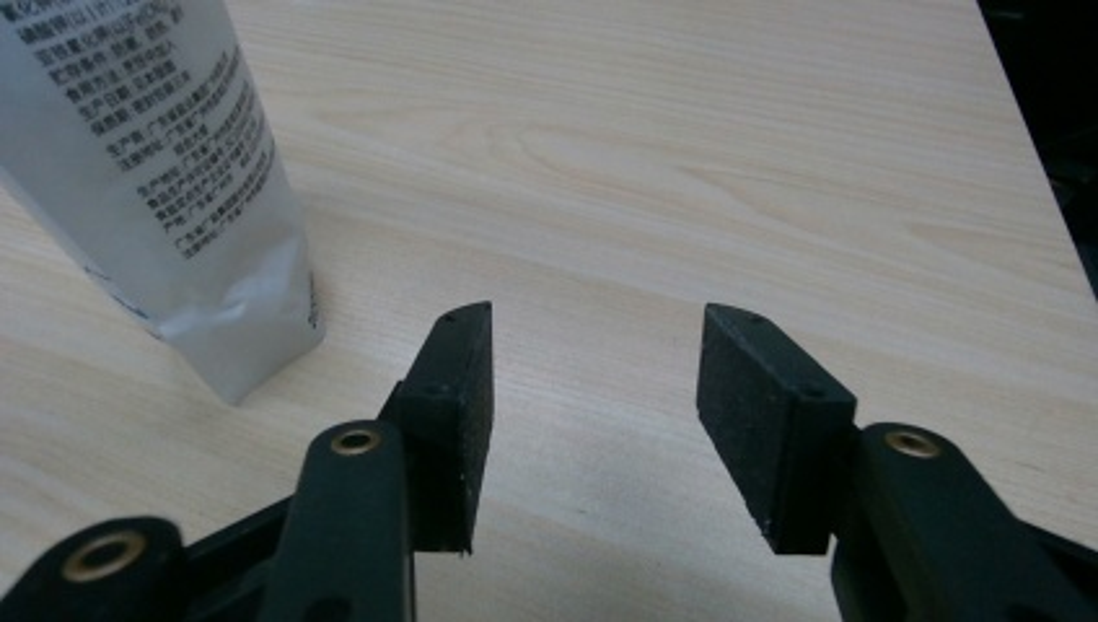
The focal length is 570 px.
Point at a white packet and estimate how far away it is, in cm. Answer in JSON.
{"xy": [143, 164], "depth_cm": 10.3}
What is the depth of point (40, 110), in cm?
8.8
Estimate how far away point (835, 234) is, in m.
0.203
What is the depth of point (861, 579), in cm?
6.6
